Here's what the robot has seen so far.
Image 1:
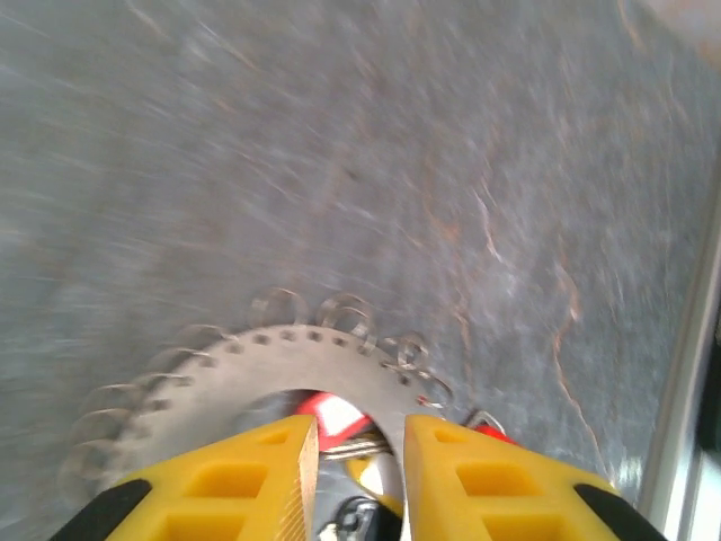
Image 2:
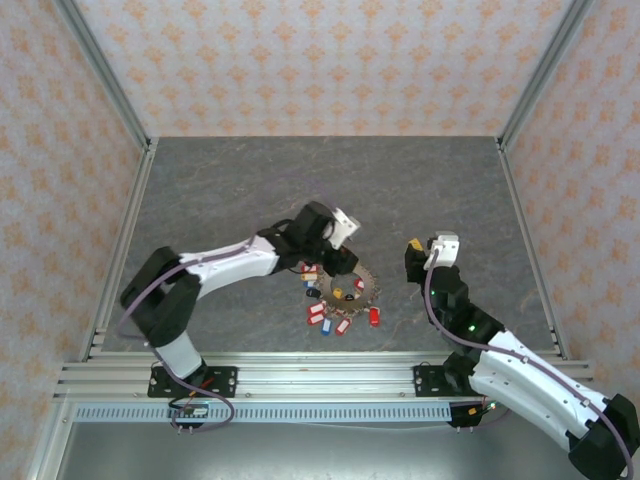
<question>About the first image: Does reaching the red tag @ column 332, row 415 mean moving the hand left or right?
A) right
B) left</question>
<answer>B) left</answer>
